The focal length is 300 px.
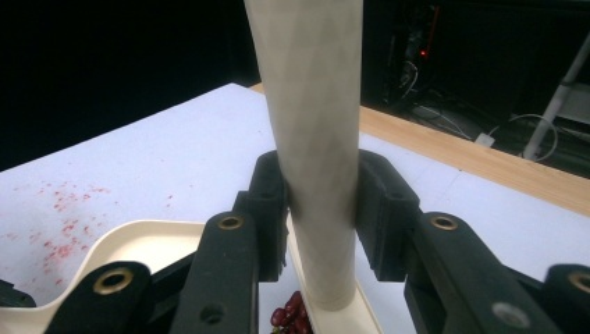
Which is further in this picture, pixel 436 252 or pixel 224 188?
pixel 224 188

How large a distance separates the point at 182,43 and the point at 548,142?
1538 millimetres

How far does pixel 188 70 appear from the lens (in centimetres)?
110.3

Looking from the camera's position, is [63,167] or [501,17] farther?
[501,17]

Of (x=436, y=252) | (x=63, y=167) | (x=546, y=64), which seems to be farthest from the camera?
(x=546, y=64)

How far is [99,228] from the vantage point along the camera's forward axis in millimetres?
273

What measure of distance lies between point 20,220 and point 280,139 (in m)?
0.335

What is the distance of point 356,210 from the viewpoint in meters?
0.096

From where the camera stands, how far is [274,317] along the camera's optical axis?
0.202m

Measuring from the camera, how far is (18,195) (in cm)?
31.6

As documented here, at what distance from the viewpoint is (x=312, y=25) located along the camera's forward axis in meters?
0.058

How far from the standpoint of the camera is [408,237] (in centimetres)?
7.5

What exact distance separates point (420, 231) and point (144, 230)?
232 millimetres

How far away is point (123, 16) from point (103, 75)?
0.182 metres

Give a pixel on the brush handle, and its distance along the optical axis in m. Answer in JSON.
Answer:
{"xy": [316, 139], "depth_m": 0.074}

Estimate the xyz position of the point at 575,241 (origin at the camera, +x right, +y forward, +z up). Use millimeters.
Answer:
(227, 243, -60)

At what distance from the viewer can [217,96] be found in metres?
0.500

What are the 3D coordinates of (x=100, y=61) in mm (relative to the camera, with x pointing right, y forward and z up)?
(-554, 859, 300)
